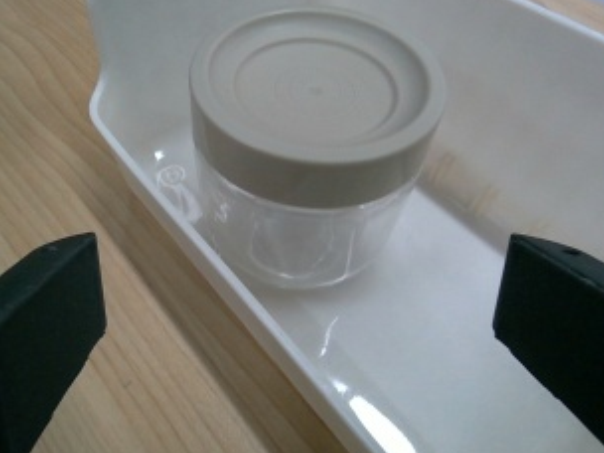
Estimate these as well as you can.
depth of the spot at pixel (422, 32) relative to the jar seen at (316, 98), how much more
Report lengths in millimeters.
62 millimeters.
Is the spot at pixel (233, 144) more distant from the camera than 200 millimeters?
No.
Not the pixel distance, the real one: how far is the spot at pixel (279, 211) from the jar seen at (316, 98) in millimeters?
39 millimeters.
